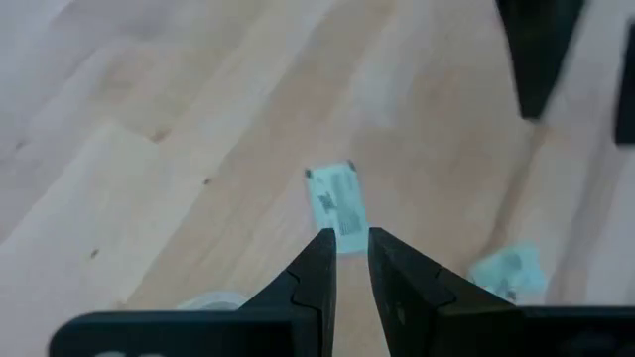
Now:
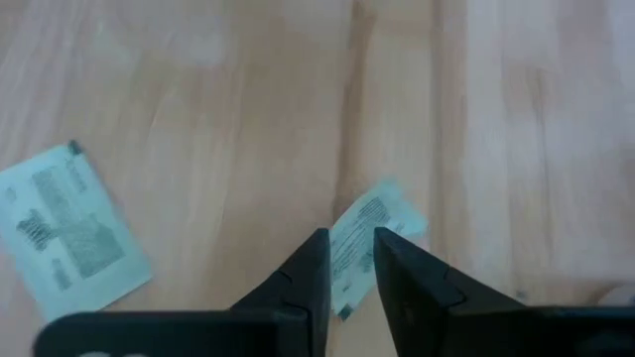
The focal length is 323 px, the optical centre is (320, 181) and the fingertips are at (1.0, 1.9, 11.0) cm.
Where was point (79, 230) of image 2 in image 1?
[345, 210]
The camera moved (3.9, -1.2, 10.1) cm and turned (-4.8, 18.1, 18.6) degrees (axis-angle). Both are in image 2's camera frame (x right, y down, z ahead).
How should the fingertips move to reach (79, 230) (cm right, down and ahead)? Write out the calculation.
Same point in image 1: (345, 210)
Lens distortion: small
Corrected for the turn = (345, 210) rotated by (4.8, -18.1, -18.6) degrees = (247, 191)
Shift in x = 247 - 79 = 168 px
Pixels from centre = 247 - 320 = -73 px
Depth = (focal length · move right - pixels from centre · move ahead) / shift = (323 · 3.9 - (-73) · 10.1) / 168 = (1259.7 - (-737.3)) / 168 = 1997 / 168 = 11.9 cm
Right of the camera = (x - centre x) · depth / focal length = (79 - 320) · 11.9 / 323 = -8.9 cm
Down from the camera = (y - centre y) · depth / focal length = (230 - 181) · 11.9 / 323 = 1.8 cm
Offset = (right, down, depth) - fingertips = (-8.9, 1.8, 11.9) - (1.0, 1.9, 11.0) = (-9.9, -0.1, 0.9) cm
If I closed now, would that point be between the fingertips? no
